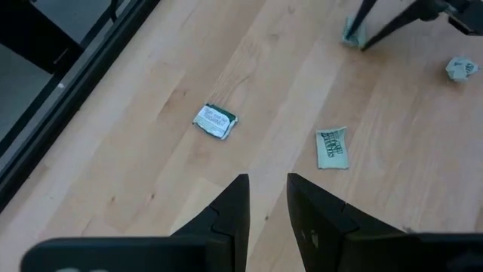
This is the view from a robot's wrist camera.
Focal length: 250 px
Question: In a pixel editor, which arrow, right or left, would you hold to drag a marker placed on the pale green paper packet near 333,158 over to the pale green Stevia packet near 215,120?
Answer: left

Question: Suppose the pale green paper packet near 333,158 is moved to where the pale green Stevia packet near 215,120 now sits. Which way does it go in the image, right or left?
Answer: left

